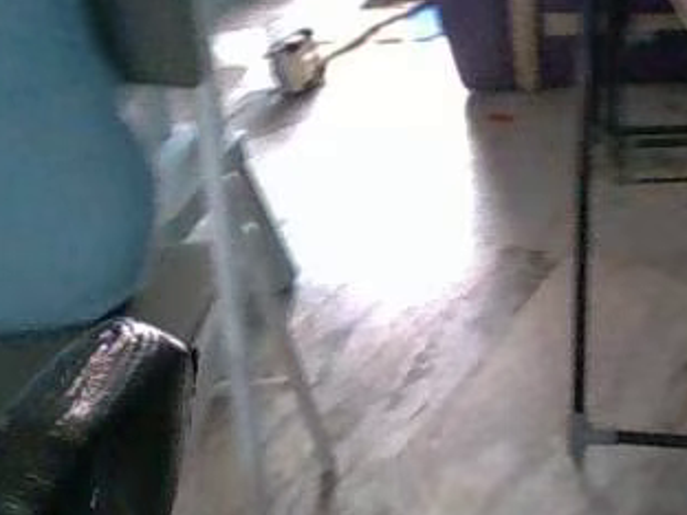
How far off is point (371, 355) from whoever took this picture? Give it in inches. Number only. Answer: 52
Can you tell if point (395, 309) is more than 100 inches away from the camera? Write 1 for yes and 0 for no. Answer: 0
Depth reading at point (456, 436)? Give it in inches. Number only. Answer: 45
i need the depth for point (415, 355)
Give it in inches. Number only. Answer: 51
